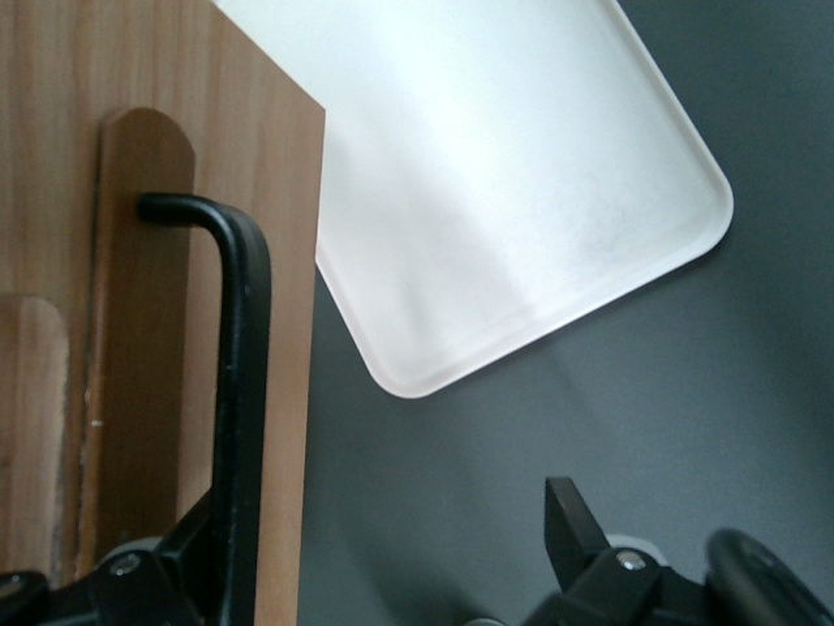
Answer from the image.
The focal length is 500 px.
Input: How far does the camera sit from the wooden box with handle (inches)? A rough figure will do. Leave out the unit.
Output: 5
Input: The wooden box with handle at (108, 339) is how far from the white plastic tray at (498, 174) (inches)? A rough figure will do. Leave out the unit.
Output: 11
